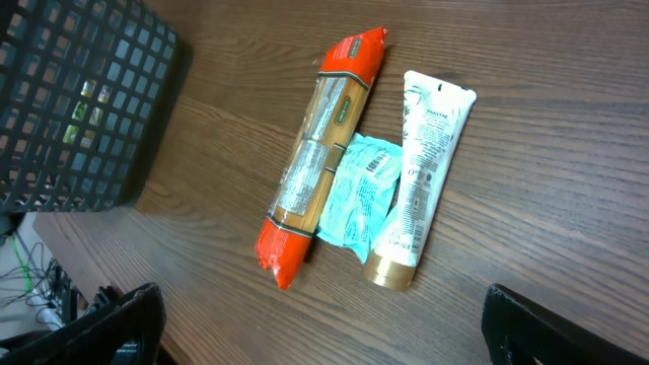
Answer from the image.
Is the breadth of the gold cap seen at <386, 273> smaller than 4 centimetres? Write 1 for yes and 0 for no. 1
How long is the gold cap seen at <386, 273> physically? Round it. around 4 centimetres
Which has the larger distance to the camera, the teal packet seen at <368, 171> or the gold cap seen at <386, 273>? the teal packet
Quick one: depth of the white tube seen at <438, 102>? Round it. around 31 centimetres
